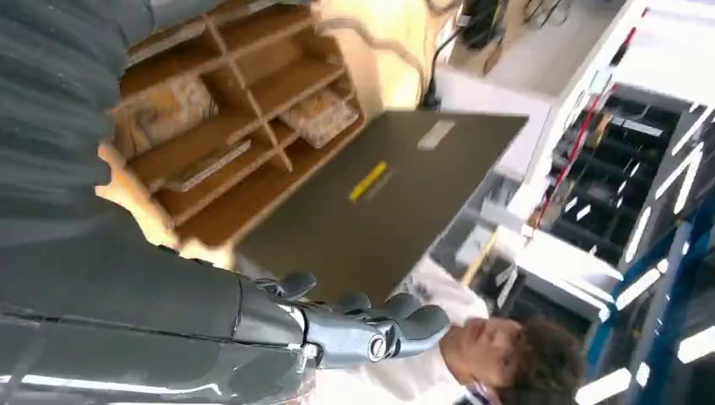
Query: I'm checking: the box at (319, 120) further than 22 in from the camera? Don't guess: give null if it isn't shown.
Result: No.
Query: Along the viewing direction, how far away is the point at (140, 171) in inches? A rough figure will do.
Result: Roughly 11 in from the viewpoint.
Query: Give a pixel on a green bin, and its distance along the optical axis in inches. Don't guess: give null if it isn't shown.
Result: null
